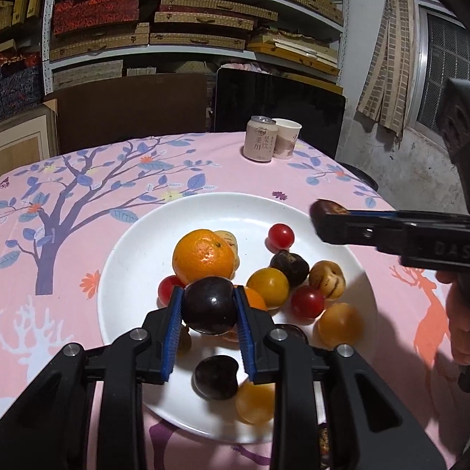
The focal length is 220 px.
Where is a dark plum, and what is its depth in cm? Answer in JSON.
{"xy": [210, 306], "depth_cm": 10.2}
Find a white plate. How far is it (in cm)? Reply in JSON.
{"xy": [135, 253], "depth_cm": 20.4}
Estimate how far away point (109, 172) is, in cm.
36.9
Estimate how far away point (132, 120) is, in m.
1.01
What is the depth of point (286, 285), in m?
0.18
